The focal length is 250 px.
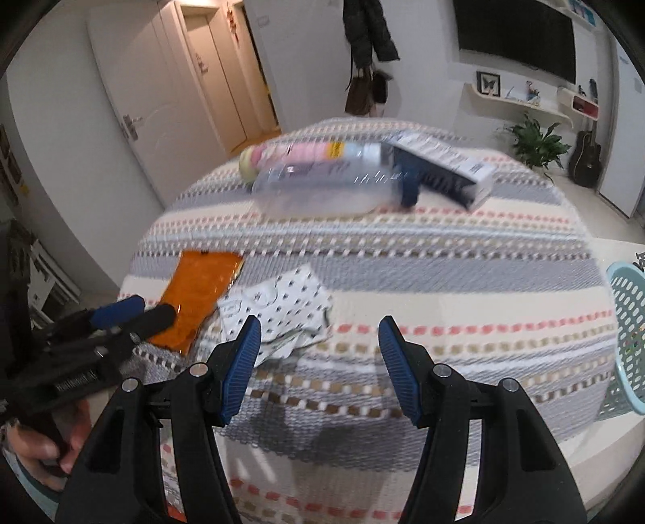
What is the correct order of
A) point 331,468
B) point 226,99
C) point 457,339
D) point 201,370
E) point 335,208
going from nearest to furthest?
point 201,370, point 331,468, point 457,339, point 335,208, point 226,99

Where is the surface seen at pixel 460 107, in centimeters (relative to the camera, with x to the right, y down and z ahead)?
(97.6, -109.3, 130.1)

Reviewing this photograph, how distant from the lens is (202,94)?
1784mm

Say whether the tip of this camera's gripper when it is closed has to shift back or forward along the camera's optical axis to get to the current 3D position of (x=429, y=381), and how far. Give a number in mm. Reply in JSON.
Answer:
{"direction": "back", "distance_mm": 58}

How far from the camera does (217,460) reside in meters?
0.04

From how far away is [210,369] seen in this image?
0.07 metres

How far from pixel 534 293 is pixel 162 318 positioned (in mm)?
279

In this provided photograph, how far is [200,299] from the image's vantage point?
0.20 meters

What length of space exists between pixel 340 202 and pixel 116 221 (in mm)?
1657

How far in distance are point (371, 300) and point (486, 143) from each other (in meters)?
1.99

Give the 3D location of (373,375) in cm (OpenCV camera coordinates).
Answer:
(3.3, 7.2, 14.4)

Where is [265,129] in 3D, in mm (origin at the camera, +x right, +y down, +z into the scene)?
(-801, -1862, 3087)

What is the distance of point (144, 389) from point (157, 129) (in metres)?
1.99

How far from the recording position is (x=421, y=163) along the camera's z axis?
234 mm

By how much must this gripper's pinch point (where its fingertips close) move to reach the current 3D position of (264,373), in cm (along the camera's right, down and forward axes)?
(-4.1, 4.1, 2.9)

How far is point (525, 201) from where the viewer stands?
0.701ft

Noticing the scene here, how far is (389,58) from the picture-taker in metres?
0.92

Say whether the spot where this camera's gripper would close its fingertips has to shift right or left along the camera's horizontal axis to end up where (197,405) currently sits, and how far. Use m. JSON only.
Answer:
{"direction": "left", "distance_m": 0.038}

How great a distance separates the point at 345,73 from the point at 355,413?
5.959ft

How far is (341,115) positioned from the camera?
156.9 cm

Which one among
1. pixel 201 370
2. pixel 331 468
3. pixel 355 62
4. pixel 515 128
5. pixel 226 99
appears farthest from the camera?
pixel 226 99

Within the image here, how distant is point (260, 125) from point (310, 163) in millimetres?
3458

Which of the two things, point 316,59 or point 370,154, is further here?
point 316,59

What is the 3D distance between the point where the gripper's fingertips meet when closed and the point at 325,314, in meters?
0.04

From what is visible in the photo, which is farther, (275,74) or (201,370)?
(275,74)

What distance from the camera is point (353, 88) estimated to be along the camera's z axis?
1.16 meters

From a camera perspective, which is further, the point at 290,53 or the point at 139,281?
the point at 290,53
